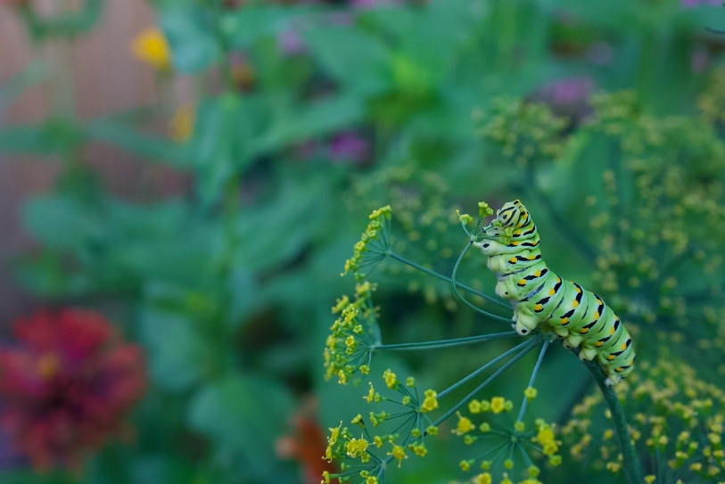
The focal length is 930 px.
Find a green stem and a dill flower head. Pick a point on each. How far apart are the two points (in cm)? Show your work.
Green stem: at (445, 341), depth ≈ 21.0 cm
Dill flower head: at (352, 335), depth ≈ 21.4 cm
Gap across the image ≈ 2.1 cm
Depth gap = 21.4 − 21.0 = 0.4 cm
Straight-line distance = √(gap across the image² + depth gap²) = √(2.1² + 0.4²) = 2.1 cm
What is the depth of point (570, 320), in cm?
20.5
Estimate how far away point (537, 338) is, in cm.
21.1
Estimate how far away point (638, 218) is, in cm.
29.3
